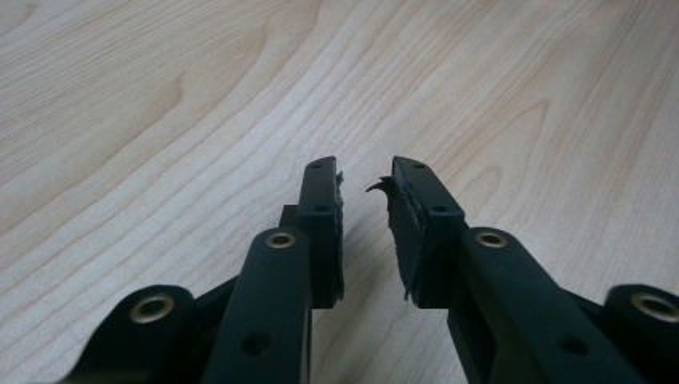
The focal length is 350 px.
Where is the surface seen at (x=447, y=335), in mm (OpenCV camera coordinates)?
(33, 44, 106)

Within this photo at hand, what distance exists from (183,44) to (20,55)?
0.071 metres

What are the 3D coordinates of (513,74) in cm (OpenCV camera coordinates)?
(8.4, -5.7, 16.8)

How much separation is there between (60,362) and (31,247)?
0.134ft

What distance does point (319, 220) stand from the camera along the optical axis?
0.076 metres

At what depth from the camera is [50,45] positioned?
16.2 centimetres

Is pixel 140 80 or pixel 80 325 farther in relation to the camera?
pixel 140 80

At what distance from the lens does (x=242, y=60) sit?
164mm

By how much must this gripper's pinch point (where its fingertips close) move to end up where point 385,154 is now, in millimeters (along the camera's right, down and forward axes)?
(8, -17, 28)

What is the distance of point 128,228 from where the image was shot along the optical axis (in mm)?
118

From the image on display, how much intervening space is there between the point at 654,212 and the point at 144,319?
16.9cm

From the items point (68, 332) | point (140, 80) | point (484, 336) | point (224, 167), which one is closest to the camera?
point (484, 336)

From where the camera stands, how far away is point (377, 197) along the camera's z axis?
0.129m

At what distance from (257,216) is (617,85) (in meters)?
0.180

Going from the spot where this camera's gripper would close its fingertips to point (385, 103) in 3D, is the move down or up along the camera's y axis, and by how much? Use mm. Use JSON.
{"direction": "up", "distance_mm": 41}

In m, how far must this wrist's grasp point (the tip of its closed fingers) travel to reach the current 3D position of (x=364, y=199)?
0.017

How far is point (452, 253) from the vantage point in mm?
77

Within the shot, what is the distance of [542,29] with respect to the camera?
0.614ft

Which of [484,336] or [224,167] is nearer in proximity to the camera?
[484,336]

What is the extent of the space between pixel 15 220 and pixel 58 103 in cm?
5.5

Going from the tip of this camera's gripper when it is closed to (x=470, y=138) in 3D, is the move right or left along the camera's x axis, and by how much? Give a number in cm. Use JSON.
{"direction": "right", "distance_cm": 4.5}

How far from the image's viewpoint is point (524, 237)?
12.3 cm

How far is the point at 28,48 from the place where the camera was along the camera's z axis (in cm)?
16.0

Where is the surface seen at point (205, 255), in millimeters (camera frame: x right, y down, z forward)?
(-44, 21, 114)

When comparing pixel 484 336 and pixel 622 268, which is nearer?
pixel 484 336

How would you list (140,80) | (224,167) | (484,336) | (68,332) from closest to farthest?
(484,336) → (68,332) → (224,167) → (140,80)
